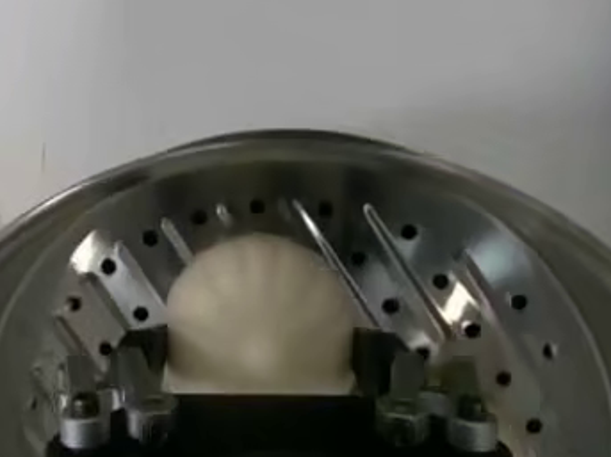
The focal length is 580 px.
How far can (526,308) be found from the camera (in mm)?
254

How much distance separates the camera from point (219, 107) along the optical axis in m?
0.377

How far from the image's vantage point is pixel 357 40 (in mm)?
374

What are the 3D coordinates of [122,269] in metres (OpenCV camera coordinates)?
(-0.080, 0.018, 0.246)

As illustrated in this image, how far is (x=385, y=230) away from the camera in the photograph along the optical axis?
0.810 feet

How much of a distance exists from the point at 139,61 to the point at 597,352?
299 mm

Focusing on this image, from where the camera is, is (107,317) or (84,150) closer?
(107,317)

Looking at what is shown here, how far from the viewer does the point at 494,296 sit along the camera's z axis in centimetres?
25.3

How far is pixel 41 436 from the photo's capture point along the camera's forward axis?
261 mm

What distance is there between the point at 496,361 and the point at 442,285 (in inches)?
1.54

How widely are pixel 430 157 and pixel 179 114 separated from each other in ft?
0.796

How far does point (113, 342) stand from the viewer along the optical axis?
0.254m

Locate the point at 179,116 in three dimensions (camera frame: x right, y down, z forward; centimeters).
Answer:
(-8.4, -7.4, 37.7)

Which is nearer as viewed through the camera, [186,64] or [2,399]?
[2,399]

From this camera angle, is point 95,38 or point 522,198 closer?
point 522,198

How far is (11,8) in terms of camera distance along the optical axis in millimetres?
358

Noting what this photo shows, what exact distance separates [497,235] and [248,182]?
0.102m
